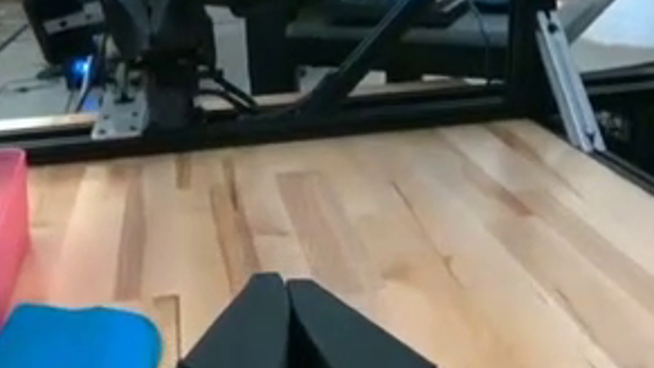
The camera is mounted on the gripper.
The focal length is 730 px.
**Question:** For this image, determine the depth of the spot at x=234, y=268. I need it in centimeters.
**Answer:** 49.4 cm

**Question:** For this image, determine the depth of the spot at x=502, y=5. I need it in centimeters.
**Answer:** 95.4 cm

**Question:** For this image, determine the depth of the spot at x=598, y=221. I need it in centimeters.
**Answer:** 55.3 cm

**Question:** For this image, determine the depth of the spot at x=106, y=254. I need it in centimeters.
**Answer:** 51.3 cm

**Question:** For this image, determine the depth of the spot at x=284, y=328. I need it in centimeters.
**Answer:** 8.8 cm

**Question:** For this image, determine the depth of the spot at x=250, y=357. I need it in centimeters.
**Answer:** 7.8 cm

